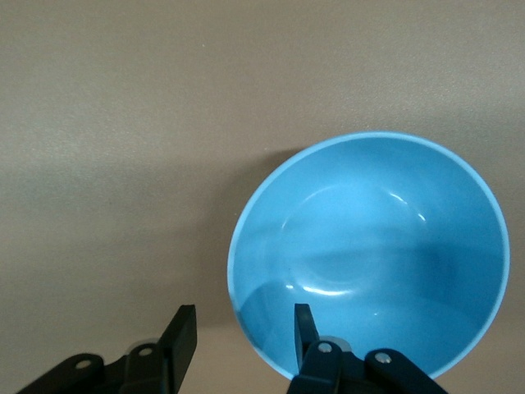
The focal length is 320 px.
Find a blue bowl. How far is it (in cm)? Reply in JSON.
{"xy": [374, 229], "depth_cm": 19.2}
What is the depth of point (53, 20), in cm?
18.1
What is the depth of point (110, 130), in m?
0.191
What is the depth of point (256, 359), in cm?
21.9
